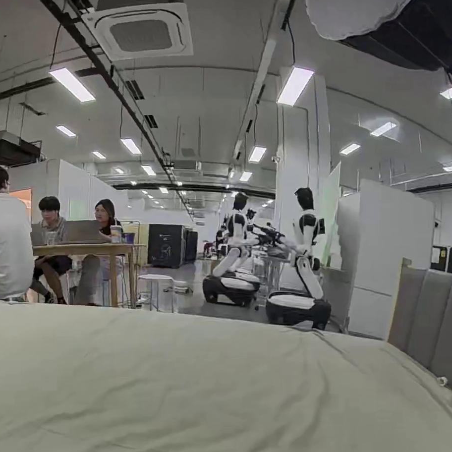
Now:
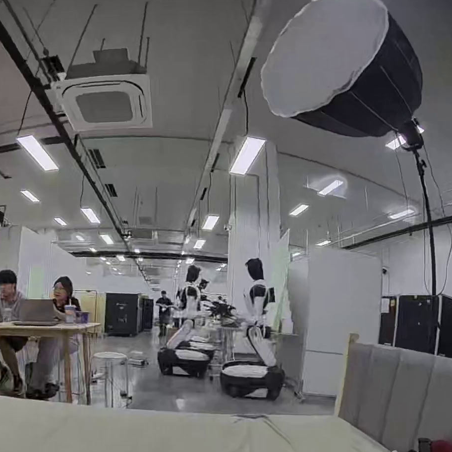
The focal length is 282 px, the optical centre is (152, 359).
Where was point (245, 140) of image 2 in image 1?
[291, 70]
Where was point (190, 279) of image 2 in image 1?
[236, 207]
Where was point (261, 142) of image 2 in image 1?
[309, 74]
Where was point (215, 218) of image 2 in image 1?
[262, 149]
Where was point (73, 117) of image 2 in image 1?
[108, 47]
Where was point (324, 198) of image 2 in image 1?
[376, 139]
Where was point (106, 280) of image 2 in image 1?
[148, 213]
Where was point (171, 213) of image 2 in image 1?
[215, 145]
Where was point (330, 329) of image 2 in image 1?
[379, 268]
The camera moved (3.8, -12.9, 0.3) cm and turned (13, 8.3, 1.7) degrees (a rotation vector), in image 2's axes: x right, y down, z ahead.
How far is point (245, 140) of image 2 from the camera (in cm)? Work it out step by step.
Same point in image 1: (291, 70)
Lens distortion: too large to triangulate
Depth by eye ≈ 296.6 cm
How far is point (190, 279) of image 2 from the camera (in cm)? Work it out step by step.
Same point in image 1: (236, 207)
Lens distortion: too large to triangulate
Depth by eye ≈ 377.7 cm
